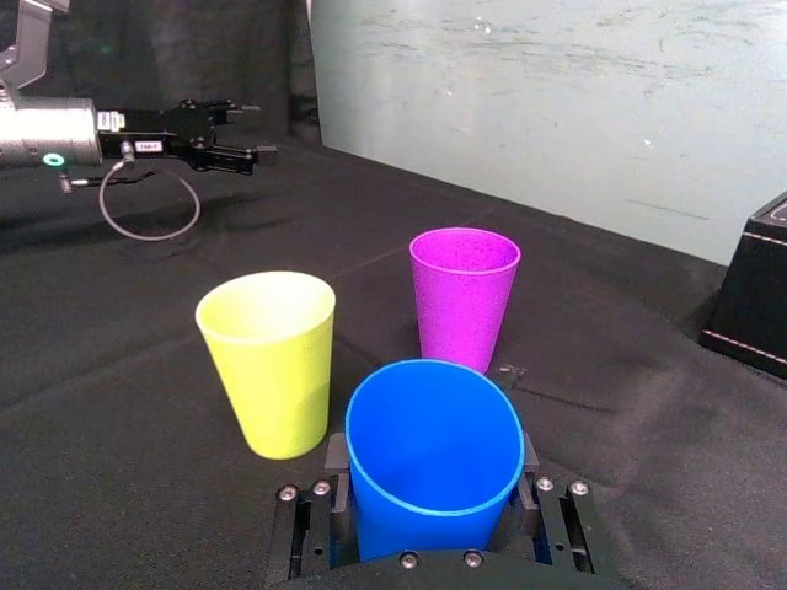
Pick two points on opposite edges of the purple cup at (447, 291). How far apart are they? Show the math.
Actual size ≈ 5.3 cm
Opposite edges: (415, 283), (506, 306)
Size in pixels = √((506 − 415)² + (306 − 283)²) = 94 px
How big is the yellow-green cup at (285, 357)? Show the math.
Actual size ≈ 9.3 cm
Opposite edges: (251, 274), (320, 440)
Size in pixels = √((320 − 251)² + (440 − 274)²) = 180 px
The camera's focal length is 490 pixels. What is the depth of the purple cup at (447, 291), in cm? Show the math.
Depth = focal length × actual size ÷ size in pixels = 490 × 5.3 ÷ 94 = 27.6 cm
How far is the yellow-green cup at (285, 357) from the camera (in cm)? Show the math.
Depth = focal length × actual size ÷ size in pixels = 490 × 9.3 ÷ 180 = 25.3 cm
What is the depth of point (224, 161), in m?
0.44
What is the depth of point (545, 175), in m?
0.85
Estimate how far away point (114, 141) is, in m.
0.41
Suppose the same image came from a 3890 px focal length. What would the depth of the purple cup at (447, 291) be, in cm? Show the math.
Depth = focal length × actual size ÷ size in pixels = 3890 × 5.3 ÷ 94 = 219.3 cm
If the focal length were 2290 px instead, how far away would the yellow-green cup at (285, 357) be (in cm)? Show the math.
Depth = focal length × actual size ÷ size in pixels = 2290 × 9.3 ÷ 180 = 118.3 cm
